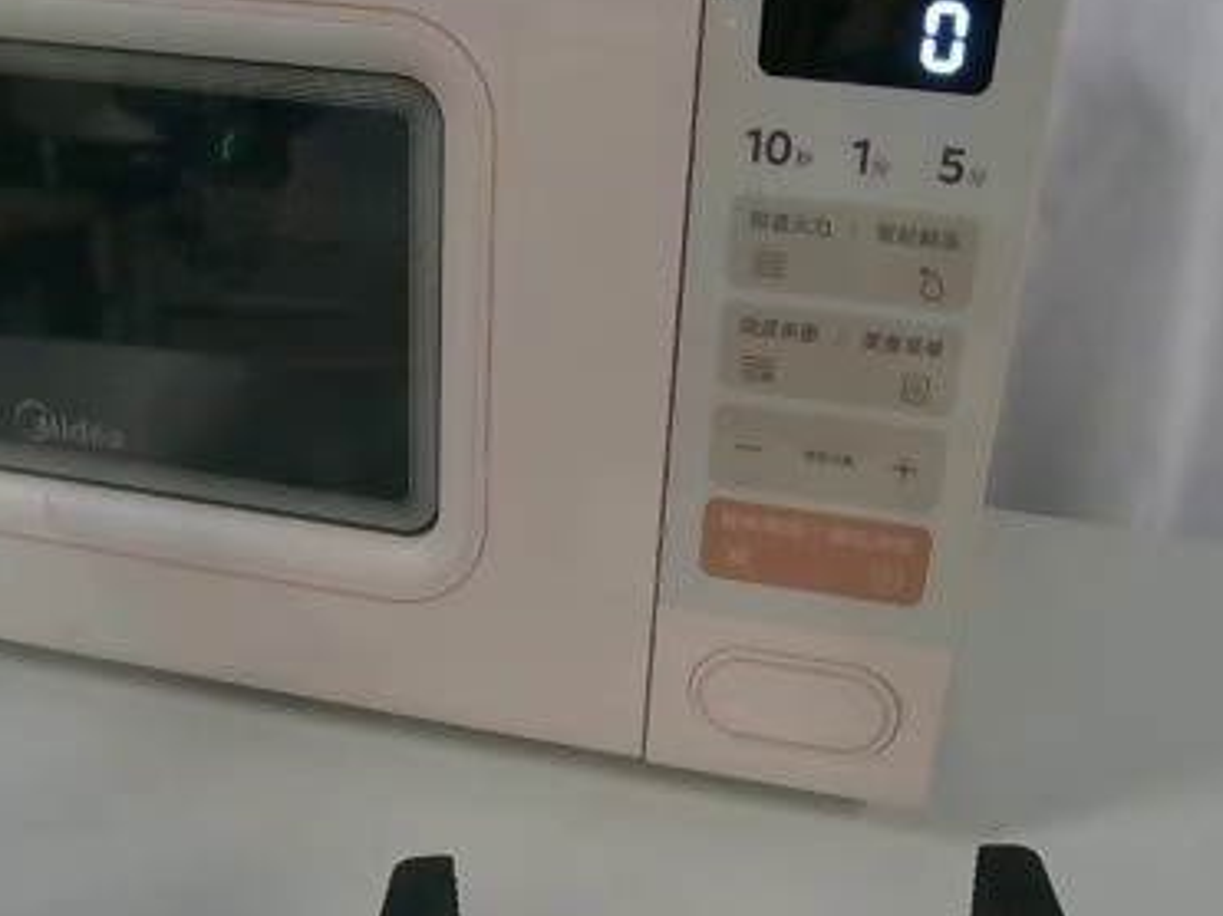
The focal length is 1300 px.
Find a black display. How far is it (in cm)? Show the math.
Position in the image: (888, 31)
Endpoints: (761, 19), (998, 40)
Apparent size = √((998 - 761)² + (40 - 19)²) = 238 px
Physical size ≈ 5.3 cm
Distance = focal length × physical size / apparent size = 1300 × 5.3 / 238 = 28.9 cm
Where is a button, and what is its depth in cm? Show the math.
Position in the image: (792, 700)
Endpoints: (695, 686), (897, 717)
Apparent size = √((897 - 695)² + (717 - 686)²) = 204 px
Physical size ≈ 5.6 cm
Distance = focal length × physical size / apparent size = 1300 × 5.6 / 204 = 35.7 cm
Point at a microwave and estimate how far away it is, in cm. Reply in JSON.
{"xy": [344, 238], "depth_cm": 34.2}
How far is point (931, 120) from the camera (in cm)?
29.4
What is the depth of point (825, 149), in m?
0.30
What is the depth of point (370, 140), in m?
0.33
